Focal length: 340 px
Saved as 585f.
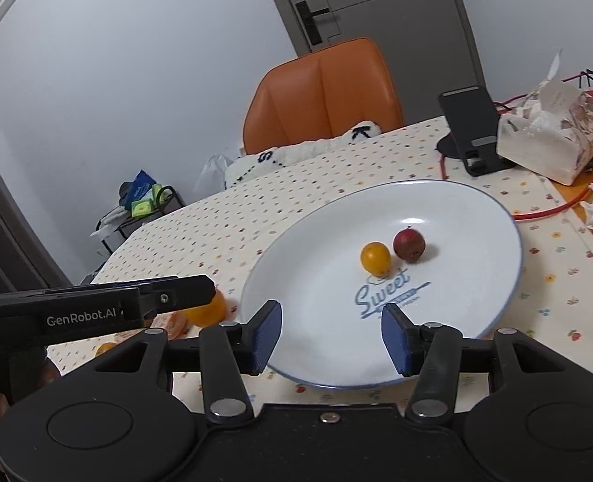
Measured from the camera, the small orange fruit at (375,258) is 25.5 cm away.
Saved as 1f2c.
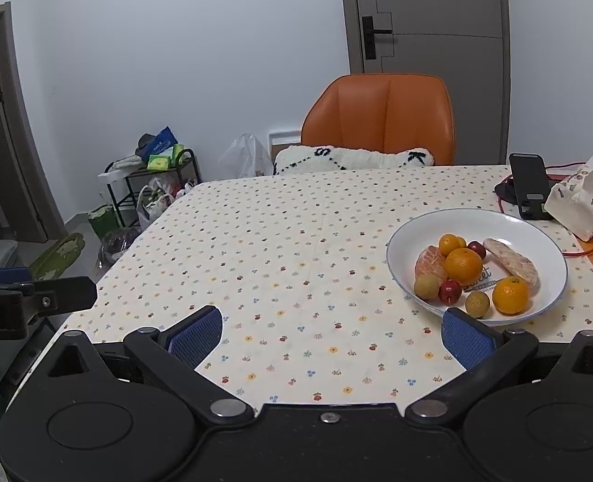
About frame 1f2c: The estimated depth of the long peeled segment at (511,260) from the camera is 31.7 cm.
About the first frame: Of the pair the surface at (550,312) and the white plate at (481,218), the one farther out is the white plate at (481,218).
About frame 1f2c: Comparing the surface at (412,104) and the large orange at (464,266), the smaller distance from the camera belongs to the large orange at (464,266).
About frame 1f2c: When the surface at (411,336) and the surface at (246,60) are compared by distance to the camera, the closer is the surface at (411,336).
